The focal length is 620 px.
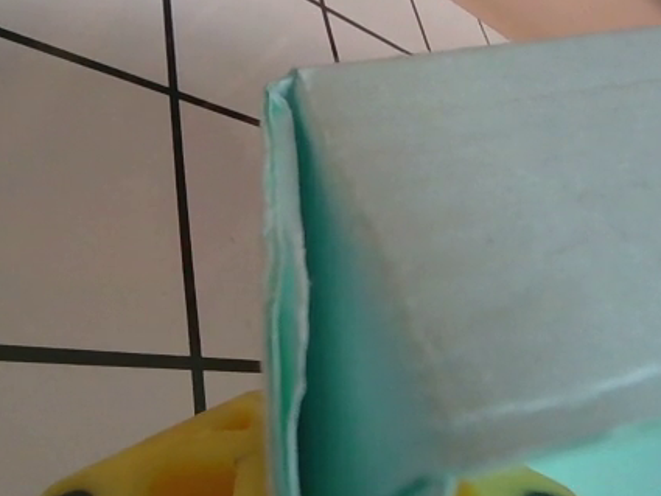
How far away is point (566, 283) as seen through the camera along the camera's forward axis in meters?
0.065

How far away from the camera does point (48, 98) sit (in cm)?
18.0

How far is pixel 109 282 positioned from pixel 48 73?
71mm

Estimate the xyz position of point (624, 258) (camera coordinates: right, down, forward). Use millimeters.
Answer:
(31, 1, 68)

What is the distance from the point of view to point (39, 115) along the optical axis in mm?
176

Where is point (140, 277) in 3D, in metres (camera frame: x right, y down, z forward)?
(-0.056, 0.009, 0.178)

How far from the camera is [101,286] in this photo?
0.551 feet

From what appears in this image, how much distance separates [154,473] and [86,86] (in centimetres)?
15.7

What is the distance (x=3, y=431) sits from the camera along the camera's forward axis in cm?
13.6

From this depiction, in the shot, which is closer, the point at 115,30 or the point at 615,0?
the point at 115,30

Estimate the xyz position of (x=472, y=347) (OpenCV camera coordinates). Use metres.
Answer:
(0.013, 0.009, 0.060)

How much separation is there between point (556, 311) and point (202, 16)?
228 millimetres

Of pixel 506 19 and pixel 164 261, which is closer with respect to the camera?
pixel 164 261

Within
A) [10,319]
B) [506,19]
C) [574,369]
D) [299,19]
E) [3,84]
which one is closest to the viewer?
[574,369]

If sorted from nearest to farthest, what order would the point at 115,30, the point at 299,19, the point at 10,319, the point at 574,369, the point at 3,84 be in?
1. the point at 574,369
2. the point at 10,319
3. the point at 3,84
4. the point at 115,30
5. the point at 299,19

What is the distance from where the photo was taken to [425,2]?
17.14 inches

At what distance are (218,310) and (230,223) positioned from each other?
34 millimetres

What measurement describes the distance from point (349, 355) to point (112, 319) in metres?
0.119

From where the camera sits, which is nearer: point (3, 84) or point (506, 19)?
point (3, 84)

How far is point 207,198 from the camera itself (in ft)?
0.686

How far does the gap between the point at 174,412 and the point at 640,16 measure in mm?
600

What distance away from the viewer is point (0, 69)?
17.3cm

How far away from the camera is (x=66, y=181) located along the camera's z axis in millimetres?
173
